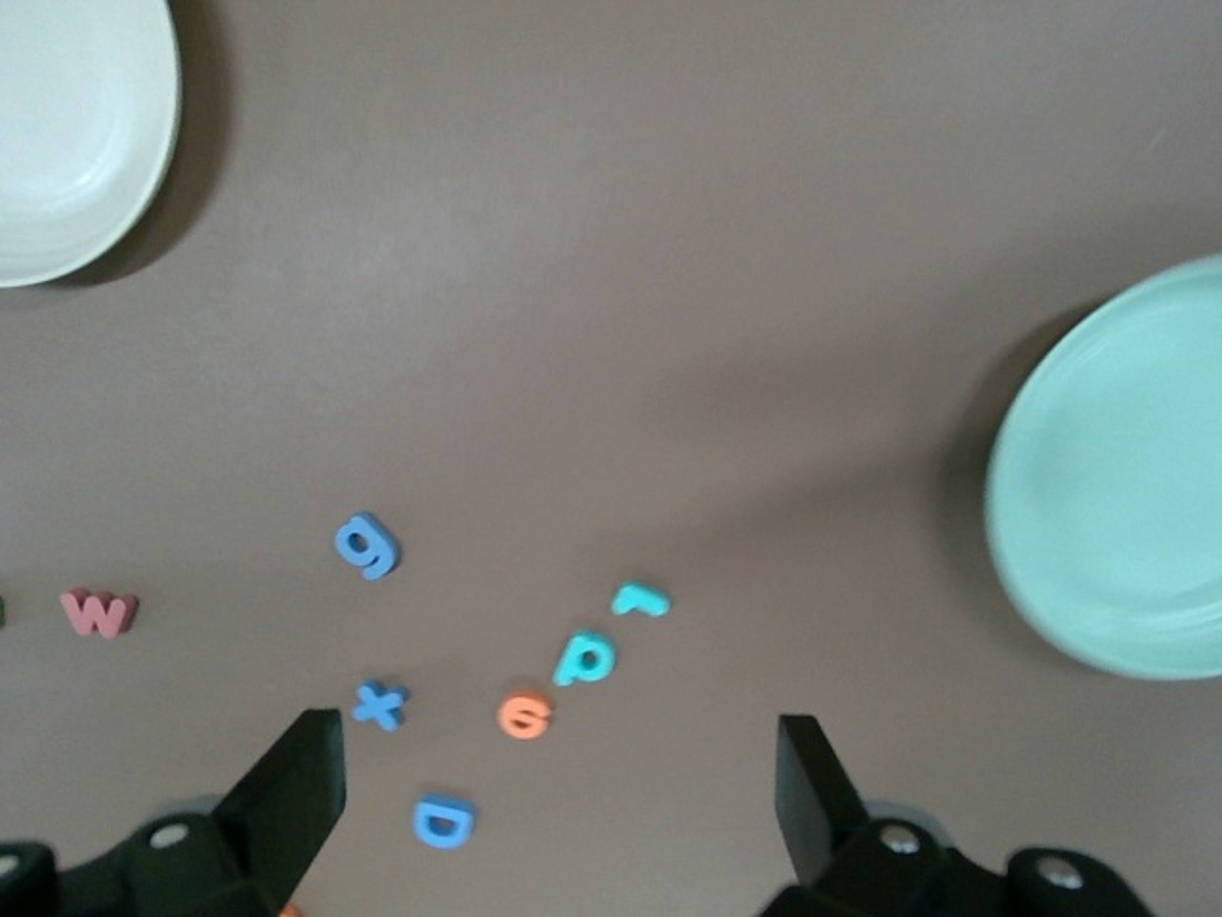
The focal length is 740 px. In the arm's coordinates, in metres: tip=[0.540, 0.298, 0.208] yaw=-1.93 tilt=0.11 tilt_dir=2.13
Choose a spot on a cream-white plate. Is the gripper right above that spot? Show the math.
Cream-white plate: pixel (90, 81)
Spot straight below the gripper: (619, 491)
Error right in the image ≈ -0.238 m
Error up in the image ≈ 0.197 m
Image right, in the arm's axes = (cos(yaw), sin(yaw)) = (cos(-1.93), sin(-1.93)) = (-0.352, -0.936)
Image up, in the arm's axes = (-sin(yaw), cos(yaw)) = (0.936, -0.352)
Move = error right · image right + error up · image up = -0.238 · (-0.352, -0.936) + 0.197 · (0.936, -0.352) = (0.268, 0.153) m
Goal = tip + move = (0.540, 0.298) + (0.268, 0.153) = (0.808, 0.451) m
Length of the move = √(0.268² + 0.153²) = 0.309 m
Lined up (within 0.02 m)? 0.309 ≥ 0.02, so no
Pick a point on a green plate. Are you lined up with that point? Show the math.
Green plate: pixel (1104, 469)
Spot straight below the gripper: (619, 491)
Error right in the image ≈ 0.237 m
Error up in the image ≈ 0.013 m
Image right, in the arm's axes = (cos(yaw), sin(yaw)) = (cos(-1.93), sin(-1.93)) = (-0.352, -0.936)
Image up, in the arm's axes = (-sin(yaw), cos(yaw)) = (0.936, -0.352)
Move = error right · image right + error up · image up = 0.237 · (-0.352, -0.936) + 0.013 · (0.936, -0.352) = (-0.071, -0.226) m
Goal = tip + move = (0.540, 0.298) + (-0.071, -0.226) = (0.469, 0.072) m
Length of the move = √((-0.071)² + (-0.226)²) = 0.237 m
Lined up (within 0.02 m)? 0.237 ≥ 0.02, so no
